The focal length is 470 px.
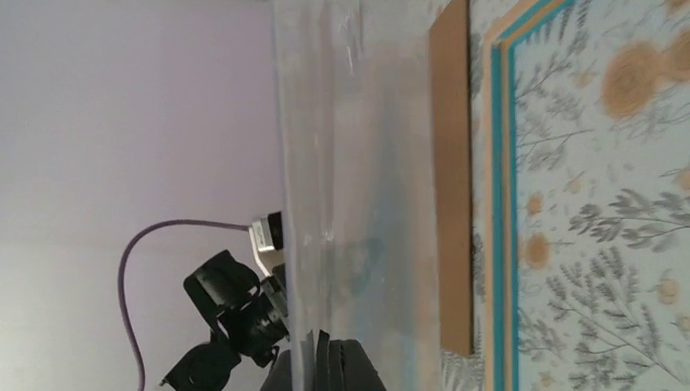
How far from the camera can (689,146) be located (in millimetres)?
266

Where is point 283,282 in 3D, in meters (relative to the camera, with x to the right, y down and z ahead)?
(-0.063, 0.088, 0.469)

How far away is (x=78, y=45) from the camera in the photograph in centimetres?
72.2

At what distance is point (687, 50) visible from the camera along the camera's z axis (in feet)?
0.895

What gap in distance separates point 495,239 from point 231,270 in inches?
11.52

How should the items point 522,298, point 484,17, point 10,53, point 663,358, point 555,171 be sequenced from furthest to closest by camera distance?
point 10,53 → point 484,17 → point 522,298 → point 555,171 → point 663,358

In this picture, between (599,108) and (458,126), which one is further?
(458,126)

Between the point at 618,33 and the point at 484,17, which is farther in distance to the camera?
the point at 484,17

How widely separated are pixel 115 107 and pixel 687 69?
2.392ft

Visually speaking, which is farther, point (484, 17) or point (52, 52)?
point (52, 52)

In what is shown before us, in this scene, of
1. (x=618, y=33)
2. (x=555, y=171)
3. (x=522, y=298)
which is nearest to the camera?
(x=618, y=33)

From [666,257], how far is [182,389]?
1.479 feet

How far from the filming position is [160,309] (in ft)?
2.470

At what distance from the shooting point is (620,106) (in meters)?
0.315

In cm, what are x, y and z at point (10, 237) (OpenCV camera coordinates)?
(-54.0, 6.8, 70.3)

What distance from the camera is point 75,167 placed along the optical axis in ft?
2.368

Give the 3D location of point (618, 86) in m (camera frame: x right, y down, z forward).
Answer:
(0.175, -0.070, 0.317)

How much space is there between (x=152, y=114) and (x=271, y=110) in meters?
0.195

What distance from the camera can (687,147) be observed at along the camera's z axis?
10.55 inches

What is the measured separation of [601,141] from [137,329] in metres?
0.713

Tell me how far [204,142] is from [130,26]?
0.723 feet

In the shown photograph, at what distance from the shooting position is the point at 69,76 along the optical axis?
0.719 metres

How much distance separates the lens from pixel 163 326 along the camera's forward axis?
755 millimetres
